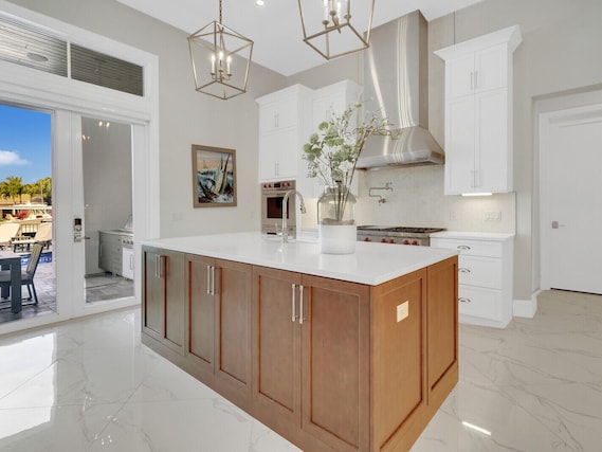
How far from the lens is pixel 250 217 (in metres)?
5.39

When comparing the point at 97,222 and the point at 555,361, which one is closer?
the point at 555,361

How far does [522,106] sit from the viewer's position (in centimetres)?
366

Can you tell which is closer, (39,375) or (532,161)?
(39,375)

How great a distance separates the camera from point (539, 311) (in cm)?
388

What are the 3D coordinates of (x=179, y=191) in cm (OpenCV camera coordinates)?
(-157, -45, 446)

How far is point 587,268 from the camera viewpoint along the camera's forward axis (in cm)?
469

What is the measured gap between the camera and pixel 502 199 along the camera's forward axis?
376cm

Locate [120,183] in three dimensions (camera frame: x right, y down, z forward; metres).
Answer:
(-2.13, -0.50, 4.06)

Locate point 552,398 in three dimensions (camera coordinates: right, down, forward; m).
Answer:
(1.53, 1.05, 2.07)

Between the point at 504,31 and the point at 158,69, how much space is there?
3.83m

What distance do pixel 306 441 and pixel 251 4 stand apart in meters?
4.29

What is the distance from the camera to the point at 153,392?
2194 mm

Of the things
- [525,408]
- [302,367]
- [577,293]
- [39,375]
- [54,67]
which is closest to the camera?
[302,367]

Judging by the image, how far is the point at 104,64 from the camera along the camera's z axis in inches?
150

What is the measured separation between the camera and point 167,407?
80.2 inches

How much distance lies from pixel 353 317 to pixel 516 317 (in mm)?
3174

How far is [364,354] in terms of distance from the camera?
137 cm

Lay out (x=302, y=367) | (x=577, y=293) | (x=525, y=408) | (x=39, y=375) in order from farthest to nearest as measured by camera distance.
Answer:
(x=577, y=293)
(x=39, y=375)
(x=525, y=408)
(x=302, y=367)

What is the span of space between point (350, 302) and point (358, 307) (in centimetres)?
4

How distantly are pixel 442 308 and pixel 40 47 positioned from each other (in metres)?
4.27

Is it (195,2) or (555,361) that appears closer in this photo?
(555,361)

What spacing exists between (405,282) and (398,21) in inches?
151
